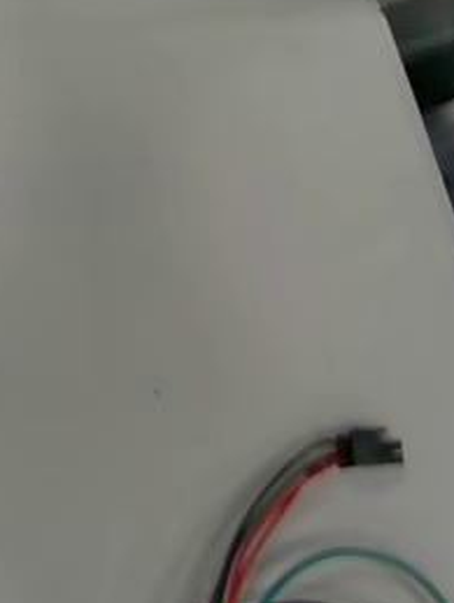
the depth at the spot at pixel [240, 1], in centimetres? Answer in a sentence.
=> The camera sees the spot at pixel [240, 1] at a depth of 44.4 cm.
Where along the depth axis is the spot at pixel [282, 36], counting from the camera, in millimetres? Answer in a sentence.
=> Along the camera's viewing axis, the spot at pixel [282, 36] is 448 mm out.
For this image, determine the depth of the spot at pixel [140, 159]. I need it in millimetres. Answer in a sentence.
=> The spot at pixel [140, 159] has a depth from the camera of 399 mm.
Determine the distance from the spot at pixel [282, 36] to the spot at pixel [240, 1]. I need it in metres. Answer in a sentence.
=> Going straight from the spot at pixel [282, 36] to the spot at pixel [240, 1] covers 0.027 m.
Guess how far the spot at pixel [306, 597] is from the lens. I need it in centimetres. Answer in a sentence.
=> The camera sees the spot at pixel [306, 597] at a depth of 37.4 cm.
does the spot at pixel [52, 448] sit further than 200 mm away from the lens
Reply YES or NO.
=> YES
